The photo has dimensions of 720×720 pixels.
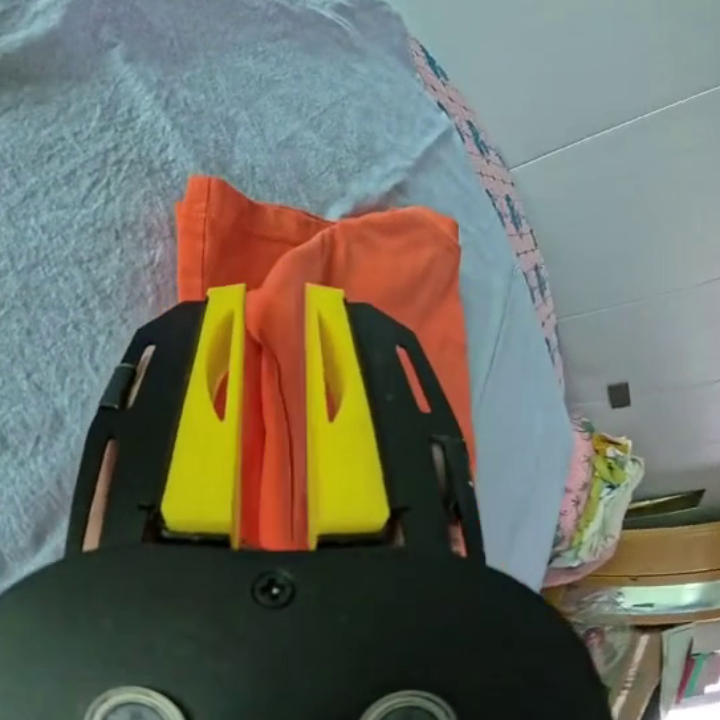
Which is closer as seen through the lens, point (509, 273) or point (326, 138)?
point (326, 138)

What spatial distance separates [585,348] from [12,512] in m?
1.91

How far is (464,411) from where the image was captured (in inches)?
20.01

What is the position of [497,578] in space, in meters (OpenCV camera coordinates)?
(0.025, 0.038, 0.059)

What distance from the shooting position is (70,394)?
0.18 metres

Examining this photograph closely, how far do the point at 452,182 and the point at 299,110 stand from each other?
0.39m

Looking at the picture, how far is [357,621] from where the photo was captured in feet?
0.17

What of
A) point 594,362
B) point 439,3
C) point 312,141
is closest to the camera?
point 312,141

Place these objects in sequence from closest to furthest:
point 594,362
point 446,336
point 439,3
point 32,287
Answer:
point 32,287 < point 446,336 < point 439,3 < point 594,362

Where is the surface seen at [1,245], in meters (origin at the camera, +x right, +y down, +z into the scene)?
(-0.203, -0.059, 0.142)

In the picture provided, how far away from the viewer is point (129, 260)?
8.14 inches

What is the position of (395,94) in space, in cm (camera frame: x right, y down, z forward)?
(8.4, -44.6, 54.6)

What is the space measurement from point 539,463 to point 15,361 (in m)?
1.00

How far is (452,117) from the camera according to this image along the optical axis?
776 mm

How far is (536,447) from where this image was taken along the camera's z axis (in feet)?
2.83

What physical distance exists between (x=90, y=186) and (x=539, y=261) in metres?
1.25

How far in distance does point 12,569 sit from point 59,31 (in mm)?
366

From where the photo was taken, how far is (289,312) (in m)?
0.24

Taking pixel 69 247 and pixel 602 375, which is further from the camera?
pixel 602 375

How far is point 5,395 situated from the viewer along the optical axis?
0.476 ft

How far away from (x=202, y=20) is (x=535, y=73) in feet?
3.19

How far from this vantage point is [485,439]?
61.4 cm

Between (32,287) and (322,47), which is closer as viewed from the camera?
(32,287)
